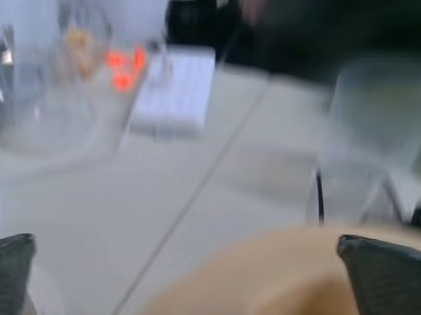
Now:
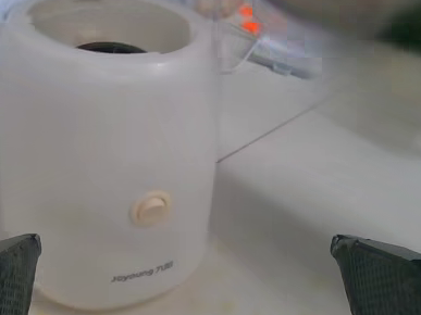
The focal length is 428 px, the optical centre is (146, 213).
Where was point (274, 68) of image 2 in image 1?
[157, 136]
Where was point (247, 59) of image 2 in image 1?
[129, 130]
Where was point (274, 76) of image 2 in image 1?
[160, 145]
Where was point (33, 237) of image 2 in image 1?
on the gripper
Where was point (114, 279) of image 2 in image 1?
out of view
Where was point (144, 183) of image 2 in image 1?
out of view
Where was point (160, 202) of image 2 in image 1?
out of view
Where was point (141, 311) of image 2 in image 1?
out of view
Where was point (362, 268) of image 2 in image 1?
on the gripper
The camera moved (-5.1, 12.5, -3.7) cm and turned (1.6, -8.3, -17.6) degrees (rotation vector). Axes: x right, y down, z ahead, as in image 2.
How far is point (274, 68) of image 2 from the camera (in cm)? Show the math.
In image 1: (157, 136)
Lens distortion: small
Without the rotation = (157, 136) rotated by (-1.6, 8.3, 17.6) degrees = (240, 163)
Parallax in y = 163 − 68 = 95 px
Pixels from centre = 163 − 213 = -50 px
Depth = (focal length × move down − pixels from centre × move ahead) ÷ parallax = (428 × 12.5 − (-50) × (-3.7)) ÷ 95 = (5350 − 185) ÷ 95 = 5165 ÷ 95 = 54.4 cm
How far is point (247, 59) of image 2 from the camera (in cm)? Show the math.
In image 1: (129, 130)
Lens distortion: small
Without the rotation = (129, 130) rotated by (-1.6, 8.3, 17.6) degrees = (214, 150)
Parallax in y = 150 − 59 = 91 px
Pixels from centre = 150 − 213 = -63 px
Depth = (focal length × move down − pixels from centre × move ahead) ÷ parallax = (428 × 12.5 − (-63) × (-3.7)) ÷ 91 = (5350 − 233.1) ÷ 91 = 5116.9 ÷ 91 = 56.2 cm
